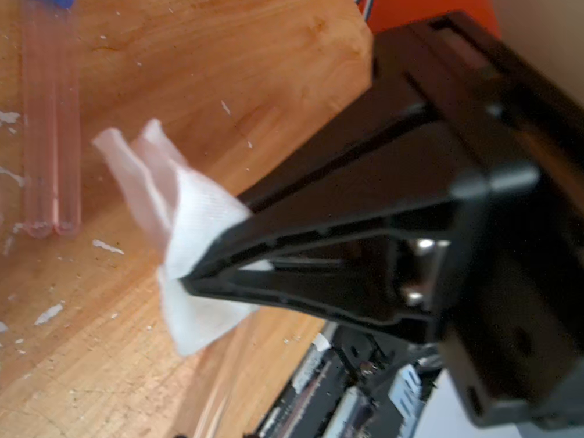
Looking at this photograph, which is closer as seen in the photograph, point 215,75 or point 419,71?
point 419,71

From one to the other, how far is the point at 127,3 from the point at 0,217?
175mm

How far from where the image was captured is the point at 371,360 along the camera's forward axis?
1.146 feet

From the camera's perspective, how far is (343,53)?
46.8cm

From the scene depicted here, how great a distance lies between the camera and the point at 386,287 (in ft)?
0.427

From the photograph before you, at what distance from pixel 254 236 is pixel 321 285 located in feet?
0.111

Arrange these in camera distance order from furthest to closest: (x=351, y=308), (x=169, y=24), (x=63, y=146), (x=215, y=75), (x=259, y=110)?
1. (x=259, y=110)
2. (x=215, y=75)
3. (x=169, y=24)
4. (x=63, y=146)
5. (x=351, y=308)

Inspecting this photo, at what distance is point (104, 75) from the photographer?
241 millimetres

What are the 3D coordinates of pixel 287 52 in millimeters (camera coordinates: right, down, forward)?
(-8, -152, 393)

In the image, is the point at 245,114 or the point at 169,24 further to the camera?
the point at 245,114

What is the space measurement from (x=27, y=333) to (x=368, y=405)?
273mm

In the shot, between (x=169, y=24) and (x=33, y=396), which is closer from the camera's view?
(x=33, y=396)

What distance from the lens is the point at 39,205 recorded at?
192 millimetres

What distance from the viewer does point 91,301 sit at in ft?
0.653

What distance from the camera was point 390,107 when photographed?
115mm

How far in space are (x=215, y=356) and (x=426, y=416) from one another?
24.6cm

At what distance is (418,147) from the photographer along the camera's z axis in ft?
0.342

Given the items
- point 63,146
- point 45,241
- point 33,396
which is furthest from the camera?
point 63,146

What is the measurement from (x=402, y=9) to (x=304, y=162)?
546mm

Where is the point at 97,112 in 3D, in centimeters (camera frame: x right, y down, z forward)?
(-12.3, -6.3, 23.1)

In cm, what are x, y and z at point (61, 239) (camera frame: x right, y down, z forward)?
(-12.7, 1.0, 19.6)

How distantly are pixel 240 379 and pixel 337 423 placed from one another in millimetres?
101

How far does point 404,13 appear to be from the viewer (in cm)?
58.4
